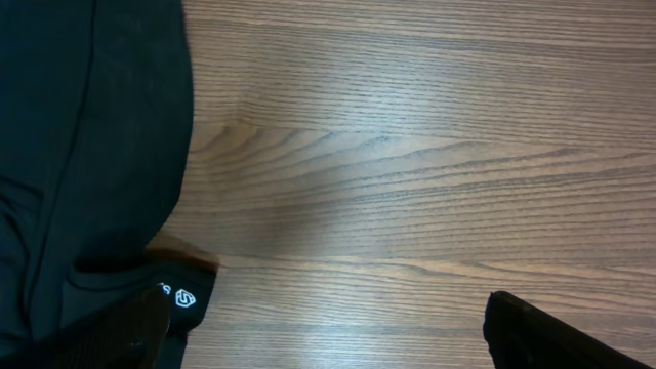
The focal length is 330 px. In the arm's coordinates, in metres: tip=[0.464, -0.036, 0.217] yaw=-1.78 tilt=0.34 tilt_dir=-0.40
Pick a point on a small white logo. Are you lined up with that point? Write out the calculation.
Small white logo: at (186, 300)
Spot straight below the gripper: (312, 191)
Offset right in the picture: about -0.117 m
Offset up in the picture: about -0.103 m
Picture right, in the arm's axes = (cos(yaw), sin(yaw)) = (cos(-1.78), sin(-1.78)) = (-0.208, -0.978)
Picture up, in the arm's axes = (-sin(yaw), cos(yaw)) = (0.978, -0.208)
Move = offset right * picture right + offset up * picture up = -0.117 * (-0.208, -0.978) + (-0.103) * (0.978, -0.208) = (-0.076, 0.136) m
Goal = tip + move = (0.464, -0.036) + (-0.076, 0.136) = (0.388, 0.100) m
Length of the move = sqrt((-0.076)^2 + 0.136^2) = 0.156 m
Lined up (within 0.02 m)? 0.156 >= 0.02, so no
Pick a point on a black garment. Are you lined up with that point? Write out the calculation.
Black garment: at (96, 97)
Spot straight below the gripper: (312, 191)
Offset right in the picture: about -0.185 m
Offset up in the picture: about 0.081 m
Picture right, in the arm's axes = (cos(yaw), sin(yaw)) = (cos(-1.78), sin(-1.78)) = (-0.208, -0.978)
Picture up, in the arm's axes = (-sin(yaw), cos(yaw)) = (0.978, -0.208)
Move = offset right * picture right + offset up * picture up = -0.185 * (-0.208, -0.978) + 0.081 * (0.978, -0.208) = (0.118, 0.164) m
Goal = tip + move = (0.464, -0.036) + (0.118, 0.164) = (0.582, 0.128) m
Length of the move = sqrt(0.118^2 + 0.164^2) = 0.202 m
Lined up (within 0.02 m)? 0.202 >= 0.02, so no
